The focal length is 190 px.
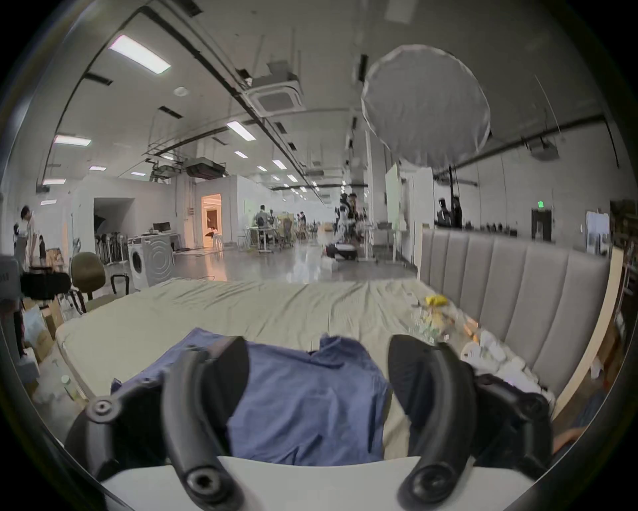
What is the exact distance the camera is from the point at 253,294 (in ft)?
3.184

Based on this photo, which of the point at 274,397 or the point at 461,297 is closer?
the point at 274,397

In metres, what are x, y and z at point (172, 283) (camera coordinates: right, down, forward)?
(-1.077, 0.202, 1.108)

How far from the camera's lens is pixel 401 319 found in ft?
2.229

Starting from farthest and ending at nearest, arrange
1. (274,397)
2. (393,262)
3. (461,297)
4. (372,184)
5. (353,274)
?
(372,184)
(393,262)
(353,274)
(461,297)
(274,397)

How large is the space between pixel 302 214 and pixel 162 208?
504.4cm

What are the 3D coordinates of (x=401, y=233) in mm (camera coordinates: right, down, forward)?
(1864, -501, 4008)

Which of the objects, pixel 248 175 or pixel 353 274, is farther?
pixel 248 175

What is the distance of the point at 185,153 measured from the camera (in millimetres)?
4833

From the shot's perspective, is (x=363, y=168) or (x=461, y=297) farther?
(x=363, y=168)

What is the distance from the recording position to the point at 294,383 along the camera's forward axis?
15.74 inches

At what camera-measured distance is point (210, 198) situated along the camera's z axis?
19.449 ft

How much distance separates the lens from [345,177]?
629.9cm

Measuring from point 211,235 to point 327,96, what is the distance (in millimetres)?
5764

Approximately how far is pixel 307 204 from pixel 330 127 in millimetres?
2761

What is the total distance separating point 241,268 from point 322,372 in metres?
3.424

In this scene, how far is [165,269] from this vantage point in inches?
85.87

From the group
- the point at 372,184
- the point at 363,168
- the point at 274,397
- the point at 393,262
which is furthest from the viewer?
the point at 363,168

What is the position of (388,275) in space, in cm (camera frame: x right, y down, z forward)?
(110.4, 31.0, 287.3)

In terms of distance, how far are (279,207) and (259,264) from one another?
324.3cm

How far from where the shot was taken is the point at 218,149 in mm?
5499

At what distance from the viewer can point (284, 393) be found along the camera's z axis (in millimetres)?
364

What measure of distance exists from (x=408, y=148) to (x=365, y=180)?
5.676 meters
